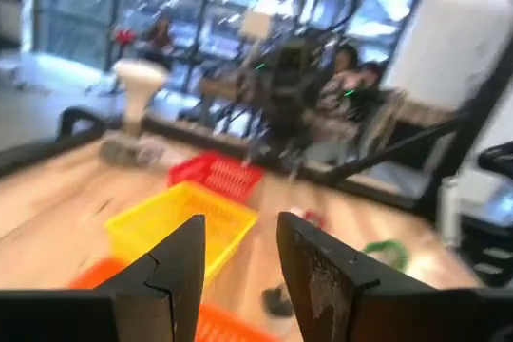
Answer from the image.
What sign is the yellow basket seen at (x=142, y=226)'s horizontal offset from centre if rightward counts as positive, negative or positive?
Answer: negative
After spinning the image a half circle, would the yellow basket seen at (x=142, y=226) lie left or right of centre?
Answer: right
